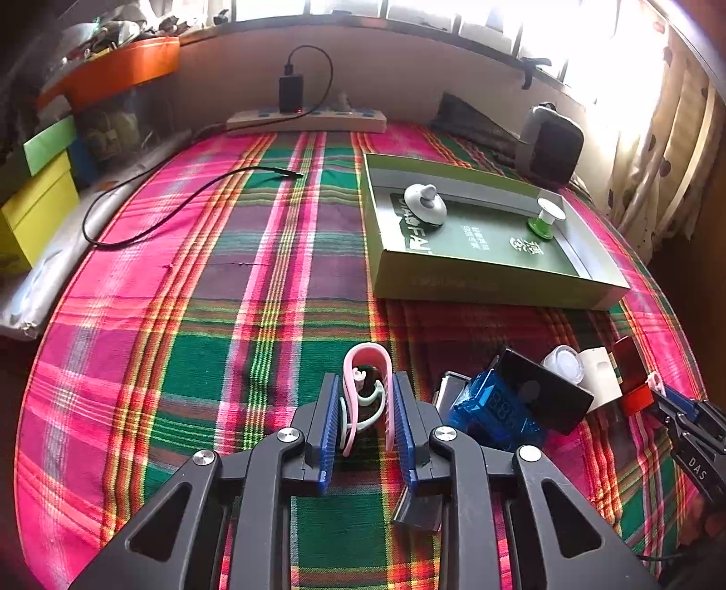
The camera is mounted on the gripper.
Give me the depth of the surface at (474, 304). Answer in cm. approximately 17.3 centimetres
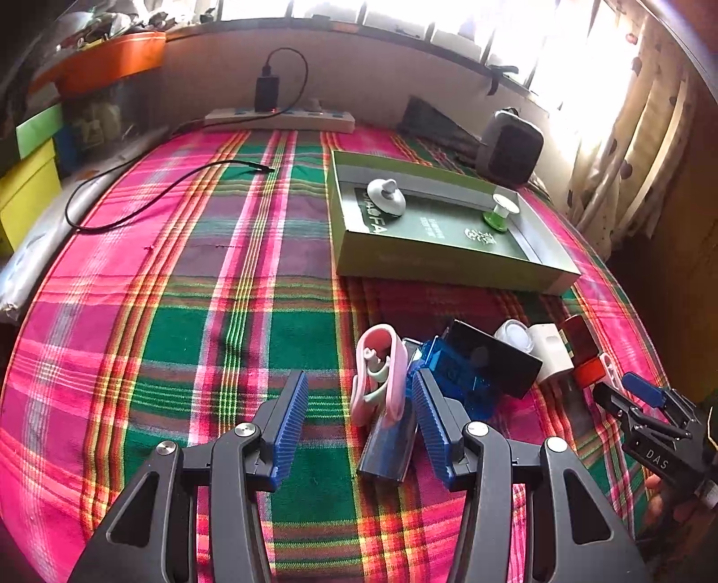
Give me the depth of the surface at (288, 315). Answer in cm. approximately 15.7 centimetres
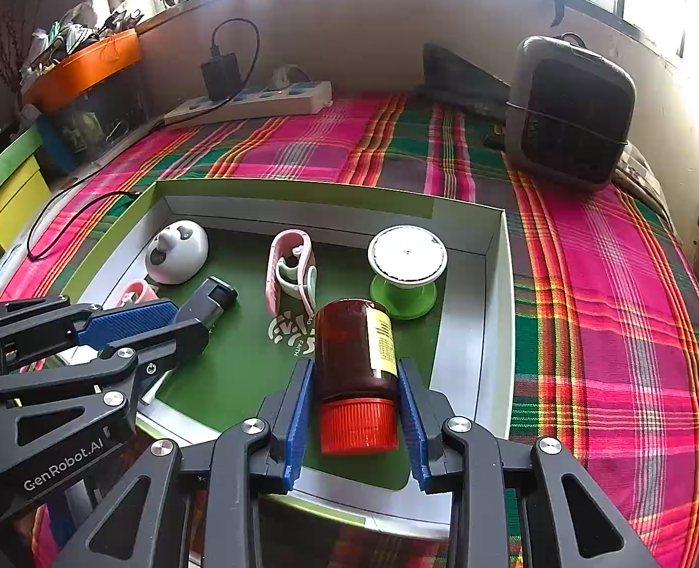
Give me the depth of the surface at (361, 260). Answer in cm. approximately 17.1 centimetres
